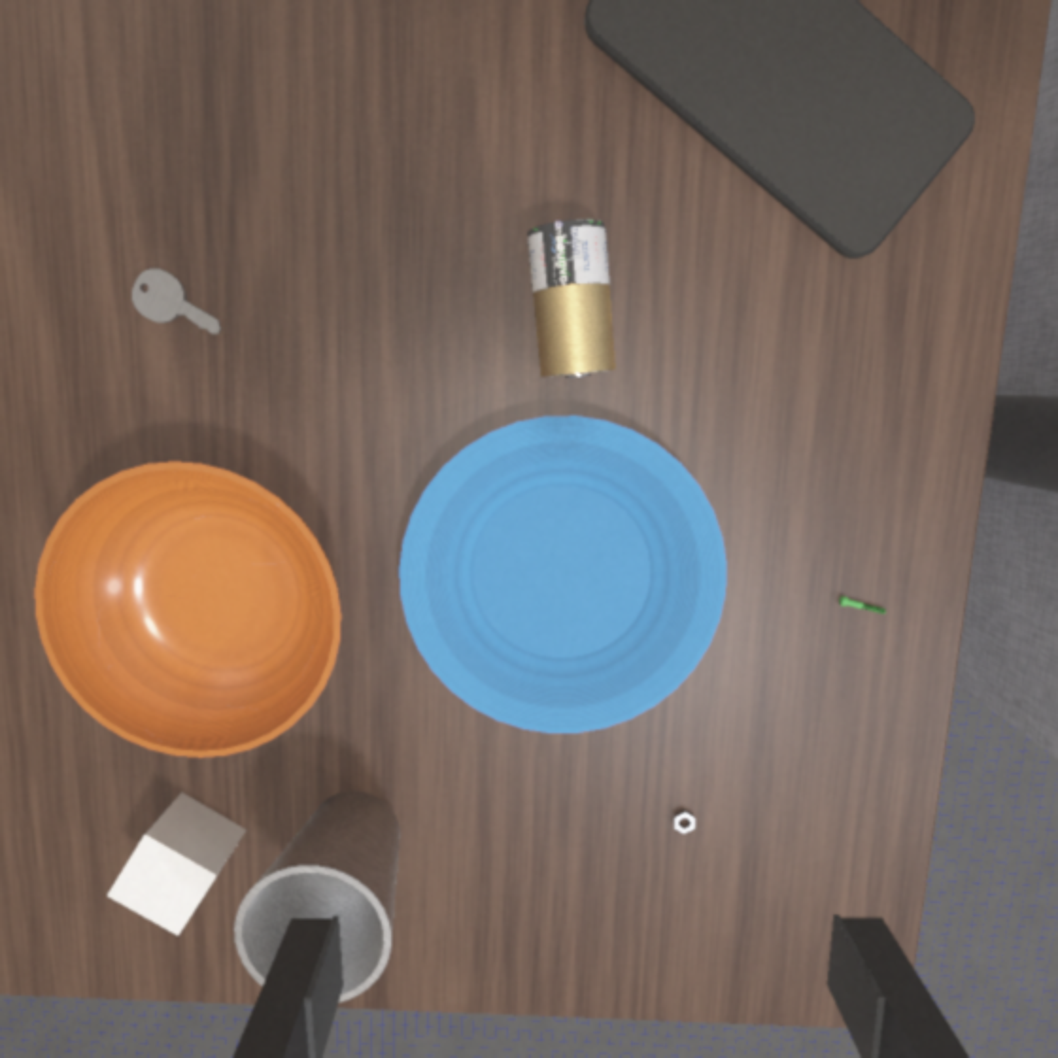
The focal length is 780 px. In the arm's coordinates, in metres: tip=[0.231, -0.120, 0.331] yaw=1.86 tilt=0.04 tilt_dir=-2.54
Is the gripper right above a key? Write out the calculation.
Key: at (169, 301)
Going straight down, the gripper lands at: (557, 602)
Offset right in the picture ~ -0.175 m
Offset up in the picture ~ 0.140 m
Picture right, in the arm's axes = (cos(yaw), sin(yaw)) = (cos(1.86), sin(1.86)) = (-0.285, 0.958)
Picture up, in the arm's axes = (-sin(yaw), cos(yaw)) = (-0.958, -0.285)
Move = offset right * picture right + offset up * picture up = -0.175 * (-0.285, 0.958) + 0.140 * (-0.958, -0.285) = (-0.084, -0.208) m
New position = tip + move = (0.231, -0.120) + (-0.084, -0.208) = (0.147, -0.328) m
Distance to move = sqrt((-0.084)**2 + (-0.208)**2) = 0.224 m
Lined up (within 0.02 m)? 0.224 >= 0.02, so no
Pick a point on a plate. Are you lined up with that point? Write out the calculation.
Plate: at (563, 575)
Going straight down, the gripper lands at: (557, 602)
Offset right in the picture ~ 0.003 m
Offset up in the picture ~ 0.013 m
Picture right, in the arm's axes = (cos(yaw), sin(yaw)) = (cos(1.86), sin(1.86)) = (-0.285, 0.958)
Picture up, in the arm's axes = (-sin(yaw), cos(yaw)) = (-0.958, -0.285)
Move = offset right * picture right + offset up * picture up = 0.003 * (-0.285, 0.958) + 0.013 * (-0.958, -0.285) = (-0.013, -0.001) m
New position = tip + move = (0.231, -0.120) + (-0.013, -0.001) = (0.218, -0.121) m
Distance to move = sqrt((-0.013)**2 + (-0.001)**2) = 0.013 m
Lined up (within 0.02 m)? 0.013 < 0.02, so yes
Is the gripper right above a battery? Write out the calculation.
Battery: at (571, 297)
Going straight down, the gripper lands at: (557, 602)
Offset right in the picture ~ 0.004 m
Offset up in the picture ~ 0.137 m
Picture right, in the arm's axes = (cos(yaw), sin(yaw)) = (cos(1.86), sin(1.86)) = (-0.285, 0.958)
Picture up, in the arm's axes = (-sin(yaw), cos(yaw)) = (-0.958, -0.285)
Move = offset right * picture right + offset up * picture up = 0.004 * (-0.285, 0.958) + 0.137 * (-0.958, -0.285) = (-0.132, -0.035) m
New position = tip + move = (0.231, -0.120) + (-0.132, -0.035) = (0.099, -0.155) m
Distance to move = sqrt((-0.132)**2 + (-0.035)**2) = 0.137 m
Lined up (within 0.02 m)? 0.137 >= 0.02, so no
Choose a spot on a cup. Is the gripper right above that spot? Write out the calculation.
Cup: at (344, 851)
Going straight down, the gripper lands at: (557, 602)
Offset right in the picture ~ -0.093 m
Offset up in the picture ~ -0.095 m
Picture right, in the arm's axes = (cos(yaw), sin(yaw)) = (cos(1.86), sin(1.86)) = (-0.285, 0.958)
Picture up, in the arm's axes = (-sin(yaw), cos(yaw)) = (-0.958, -0.285)
Move = offset right * picture right + offset up * picture up = -0.093 * (-0.285, 0.958) + (-0.095) * (-0.958, -0.285) = (0.118, -0.062) m
New position = tip + move = (0.231, -0.120) + (0.118, -0.062) = (0.349, -0.182) m
Distance to move = sqrt(0.118**2 + (-0.062)**2) = 0.133 m
Lined up (within 0.02 m)? 0.133 >= 0.02, so no
